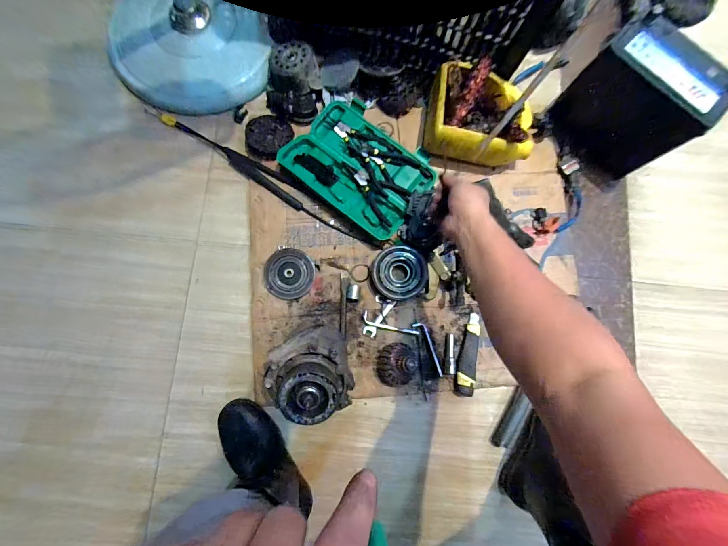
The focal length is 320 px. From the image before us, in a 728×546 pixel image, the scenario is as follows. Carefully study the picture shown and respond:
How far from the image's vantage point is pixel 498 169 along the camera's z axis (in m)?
0.727

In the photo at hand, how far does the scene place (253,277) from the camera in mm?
661

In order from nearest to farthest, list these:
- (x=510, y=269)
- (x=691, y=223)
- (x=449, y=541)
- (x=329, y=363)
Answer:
(x=510, y=269) → (x=329, y=363) → (x=449, y=541) → (x=691, y=223)

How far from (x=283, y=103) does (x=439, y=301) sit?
55.3 cm

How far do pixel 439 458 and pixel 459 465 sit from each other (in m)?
0.042

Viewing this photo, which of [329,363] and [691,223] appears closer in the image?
[329,363]

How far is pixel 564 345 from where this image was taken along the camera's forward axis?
30.0 centimetres

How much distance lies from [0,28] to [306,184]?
1086 millimetres

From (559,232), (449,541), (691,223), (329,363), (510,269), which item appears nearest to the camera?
(510,269)

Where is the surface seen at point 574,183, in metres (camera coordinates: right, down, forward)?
(0.473, -0.202, 0.717)

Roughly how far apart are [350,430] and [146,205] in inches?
25.27

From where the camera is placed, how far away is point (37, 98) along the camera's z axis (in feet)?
3.213

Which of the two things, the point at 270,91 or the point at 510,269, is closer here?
the point at 510,269

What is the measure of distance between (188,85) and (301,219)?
0.391 meters

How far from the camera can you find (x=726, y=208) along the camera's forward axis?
3.319ft

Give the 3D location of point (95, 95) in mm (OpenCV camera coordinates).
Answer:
(-608, -403, 725)

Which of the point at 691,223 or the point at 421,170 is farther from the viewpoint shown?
the point at 691,223

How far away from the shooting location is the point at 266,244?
670mm

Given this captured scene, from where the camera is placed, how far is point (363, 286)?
669mm

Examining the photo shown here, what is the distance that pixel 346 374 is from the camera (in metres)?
0.508

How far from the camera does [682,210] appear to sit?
1093 millimetres

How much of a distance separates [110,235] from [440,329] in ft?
2.351

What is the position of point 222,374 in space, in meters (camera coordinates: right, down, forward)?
(-0.287, 0.207, 0.648)
